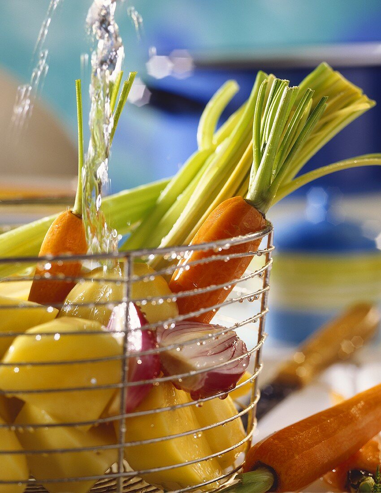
Input: Estimate depth: the orange carrot at (x=264, y=185). No need to be exact. Say it as you would aloud.
Output: Six hundred nine millimetres.
Input: Does the peeled carrot at (x=63, y=240) appear deeper in the image than the red onion half at (x=136, y=346)? Yes or no?
Output: Yes.
Input: Which of the two, pixel (x=72, y=275) or pixel (x=172, y=206), is further from the camera?
Output: Pixel (x=172, y=206).
Input: How far from the red onion half at (x=136, y=346) is the yellow potato at (x=116, y=296)? No need to be exact. Say it as you would aloud.
Output: Fifty millimetres.
Input: How far back from the lens is the yellow potato at (x=116, y=296)? No need to be exact. Say it as you would aloud.
Output: Five hundred sixty-eight millimetres.
Input: Give me the depth of pixel (x=374, y=78). No need to be exact. Say it as you would aloud.
Output: Nine hundred thirty millimetres.
